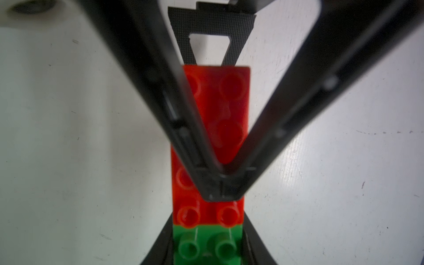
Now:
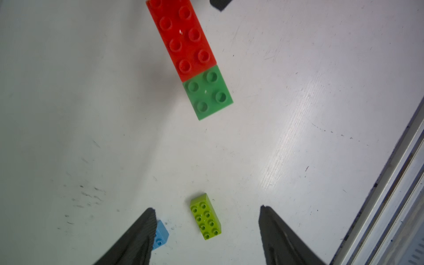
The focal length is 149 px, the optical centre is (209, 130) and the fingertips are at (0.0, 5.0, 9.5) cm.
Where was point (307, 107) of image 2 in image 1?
[345, 113]
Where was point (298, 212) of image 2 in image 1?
[364, 237]
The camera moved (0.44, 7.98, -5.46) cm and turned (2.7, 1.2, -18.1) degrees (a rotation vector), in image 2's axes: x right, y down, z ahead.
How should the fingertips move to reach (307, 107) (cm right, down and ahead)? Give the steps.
Same point in image 1: (345, 113)
Lens distortion: small
Corrected for the turn = (345, 113) rotated by (-2.7, -1.2, 18.1) degrees = (337, 162)
Shift in y = 162 - 107 = 55 px
Pixels from centre = 162 - 130 = 32 px
Depth = (focal length * move down - pixels from centre * move ahead) / shift = (149 * 7.98 - 32 * (-5.46)) / 55 = (1189.02 - (-174.72)) / 55 = 1363.74 / 55 = 24.8 cm
Right of the camera ≈ 16.4 cm
Down from the camera ≈ -3.6 cm
From the fingertips = (right, down, depth) - fingertips = (16.4, -3.6, 24.8) - (0.0, 5.0, 9.5) = (16.4, -8.6, 15.3) cm
Between the fingers? no
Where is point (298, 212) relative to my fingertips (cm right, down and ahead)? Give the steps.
Same point in image 1: (364, 237)
Lens distortion: small
Corrected for the turn = (364, 237) rotated by (-2.7, -1.2, 18.1) degrees = (322, 290)
Shift in y = 290 - 212 = 78 px
Pixels from centre = 290 - 130 = 160 px
Depth = (focal length * move down - pixels from centre * move ahead) / shift = (149 * 7.98 - 160 * (-5.46)) / 78 = (1189.02 - (-873.6)) / 78 = 2062.62 / 78 = 26.4 cm
Right of the camera ≈ 15.7 cm
Down from the camera ≈ 13.7 cm
From the fingertips = (right, down, depth) - fingertips = (15.7, 13.7, 26.4) - (0.0, 5.0, 9.5) = (15.7, 8.7, 16.9) cm
Between the fingers? no
